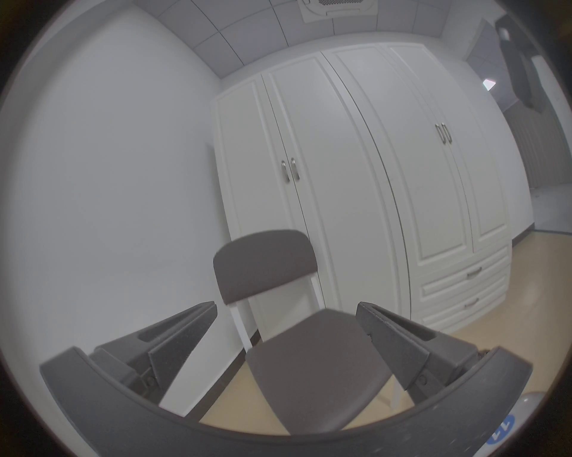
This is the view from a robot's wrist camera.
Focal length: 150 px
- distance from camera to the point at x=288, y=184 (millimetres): 683
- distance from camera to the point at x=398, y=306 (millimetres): 565
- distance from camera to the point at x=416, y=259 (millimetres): 540
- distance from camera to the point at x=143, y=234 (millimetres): 514
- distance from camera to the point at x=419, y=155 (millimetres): 509
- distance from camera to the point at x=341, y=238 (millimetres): 631
